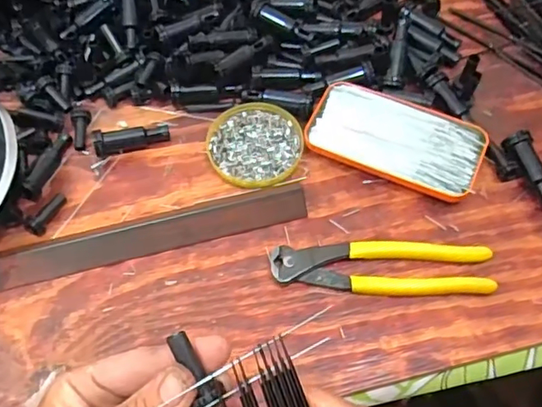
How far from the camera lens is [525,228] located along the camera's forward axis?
0.44 meters

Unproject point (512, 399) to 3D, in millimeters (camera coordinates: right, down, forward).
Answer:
(470, 380, 1067)

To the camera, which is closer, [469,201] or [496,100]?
[469,201]

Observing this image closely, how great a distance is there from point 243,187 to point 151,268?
0.10 meters

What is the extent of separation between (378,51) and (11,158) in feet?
1.08

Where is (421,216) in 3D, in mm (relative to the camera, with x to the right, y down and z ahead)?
(123, 11, 445)

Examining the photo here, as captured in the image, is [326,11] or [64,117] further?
[326,11]

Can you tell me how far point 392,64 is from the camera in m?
0.50

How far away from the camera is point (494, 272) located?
1.389 ft

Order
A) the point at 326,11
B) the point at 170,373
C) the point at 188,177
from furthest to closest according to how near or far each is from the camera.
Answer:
the point at 326,11 → the point at 188,177 → the point at 170,373

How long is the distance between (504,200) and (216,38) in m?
0.29

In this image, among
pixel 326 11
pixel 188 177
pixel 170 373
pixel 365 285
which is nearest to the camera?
pixel 170 373

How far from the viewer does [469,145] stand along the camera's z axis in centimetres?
45.9

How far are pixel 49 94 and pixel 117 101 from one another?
0.204ft

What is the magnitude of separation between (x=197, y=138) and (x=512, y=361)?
318 millimetres

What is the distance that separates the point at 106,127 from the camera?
0.49 metres

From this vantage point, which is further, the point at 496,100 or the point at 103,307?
the point at 496,100

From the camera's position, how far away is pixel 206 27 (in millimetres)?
521

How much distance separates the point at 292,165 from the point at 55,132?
0.720 ft

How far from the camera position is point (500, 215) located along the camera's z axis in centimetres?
44.5

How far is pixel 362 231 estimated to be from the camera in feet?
1.44

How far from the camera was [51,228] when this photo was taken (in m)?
0.45

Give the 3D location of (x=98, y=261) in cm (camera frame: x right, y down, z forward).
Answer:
(-14.0, 4.6, 43.0)
